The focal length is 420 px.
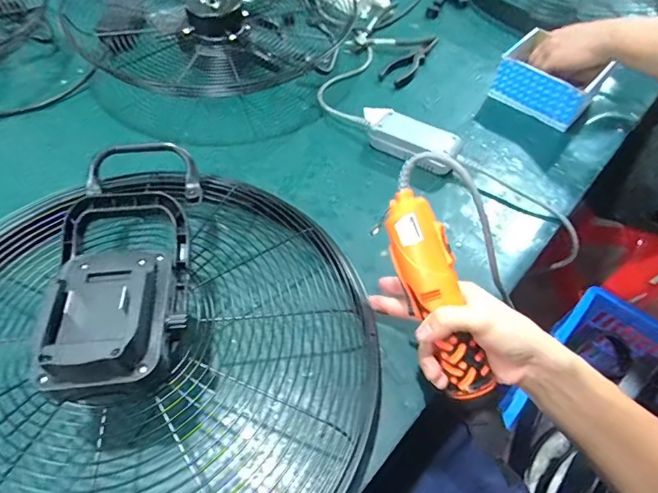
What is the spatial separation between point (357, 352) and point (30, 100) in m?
0.626

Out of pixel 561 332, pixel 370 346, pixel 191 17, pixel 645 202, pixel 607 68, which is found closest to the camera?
pixel 370 346

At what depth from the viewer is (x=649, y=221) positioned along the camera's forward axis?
0.806 meters

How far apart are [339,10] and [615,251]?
0.975 m

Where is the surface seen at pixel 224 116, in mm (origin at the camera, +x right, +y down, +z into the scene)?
(-159, -196, 640)

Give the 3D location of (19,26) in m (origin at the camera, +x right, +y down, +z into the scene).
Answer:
(-0.509, -0.363, 0.697)

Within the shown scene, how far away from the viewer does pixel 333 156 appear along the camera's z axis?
1.961 ft

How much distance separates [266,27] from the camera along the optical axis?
713mm

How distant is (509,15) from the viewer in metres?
0.816

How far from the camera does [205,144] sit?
0.601 m

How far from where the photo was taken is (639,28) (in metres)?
0.515

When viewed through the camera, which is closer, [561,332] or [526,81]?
[526,81]

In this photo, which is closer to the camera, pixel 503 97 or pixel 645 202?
pixel 503 97

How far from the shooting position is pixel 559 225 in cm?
52.7

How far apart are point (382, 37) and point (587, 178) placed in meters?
0.420

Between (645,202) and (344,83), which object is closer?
(344,83)

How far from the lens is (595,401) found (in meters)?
0.351

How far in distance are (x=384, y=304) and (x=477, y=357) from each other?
0.101 meters

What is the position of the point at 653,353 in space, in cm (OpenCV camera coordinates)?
(64.4, 21.3, 83.9)

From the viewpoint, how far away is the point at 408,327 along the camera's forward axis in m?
0.445

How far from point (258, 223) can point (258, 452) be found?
0.242 m

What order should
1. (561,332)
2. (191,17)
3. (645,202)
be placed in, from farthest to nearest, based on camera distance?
(561,332) > (645,202) > (191,17)

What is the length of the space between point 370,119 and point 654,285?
0.761 meters
